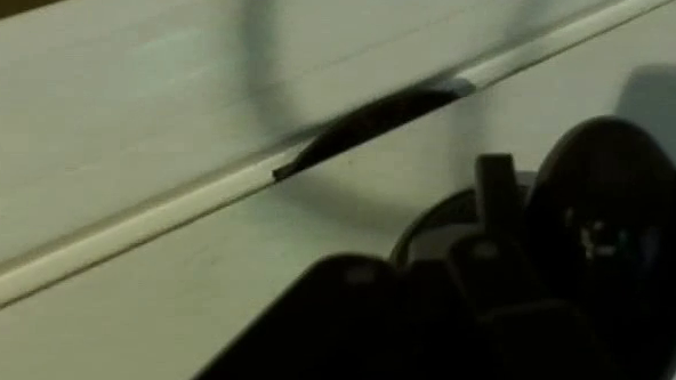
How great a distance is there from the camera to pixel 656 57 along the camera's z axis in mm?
291

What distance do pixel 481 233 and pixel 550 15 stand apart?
0.611 ft

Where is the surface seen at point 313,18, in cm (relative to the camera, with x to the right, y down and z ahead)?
(-0.8, -5.6, 27.5)

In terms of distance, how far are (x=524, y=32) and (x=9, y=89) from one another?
0.547ft

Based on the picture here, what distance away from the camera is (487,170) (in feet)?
0.514

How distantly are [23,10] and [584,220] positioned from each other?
18.0cm

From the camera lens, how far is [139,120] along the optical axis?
26.7 cm

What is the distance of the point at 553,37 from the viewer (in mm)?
297

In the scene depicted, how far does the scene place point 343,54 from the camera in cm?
27.8

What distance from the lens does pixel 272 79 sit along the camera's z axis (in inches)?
10.80

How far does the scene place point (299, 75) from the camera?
27.6cm

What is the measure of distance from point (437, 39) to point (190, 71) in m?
0.083

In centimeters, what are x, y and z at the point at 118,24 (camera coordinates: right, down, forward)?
(-6.5, -5.0, 26.1)

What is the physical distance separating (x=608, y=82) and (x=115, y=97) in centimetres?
16.4

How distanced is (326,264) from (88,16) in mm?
164

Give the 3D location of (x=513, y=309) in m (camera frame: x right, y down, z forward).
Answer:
(0.022, 0.015, 0.103)

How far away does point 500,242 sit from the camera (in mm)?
127

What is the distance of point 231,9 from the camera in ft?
0.879
